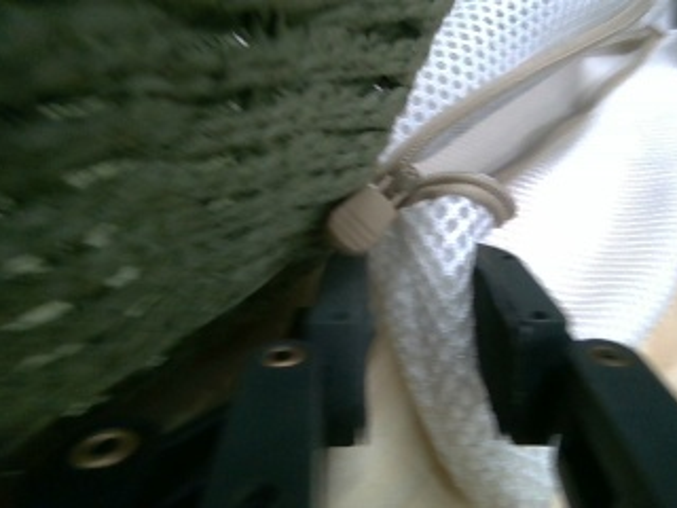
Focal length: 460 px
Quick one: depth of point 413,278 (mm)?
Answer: The depth is 95 millimeters.
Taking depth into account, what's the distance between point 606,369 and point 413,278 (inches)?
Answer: They're about 1.6 inches apart.
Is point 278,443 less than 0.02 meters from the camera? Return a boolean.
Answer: False
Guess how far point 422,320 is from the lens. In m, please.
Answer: It's about 0.092 meters away.
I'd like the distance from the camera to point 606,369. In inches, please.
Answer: The camera is 2.5 inches from point 606,369.
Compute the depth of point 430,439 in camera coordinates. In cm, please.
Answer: 10.6 centimeters from the camera.
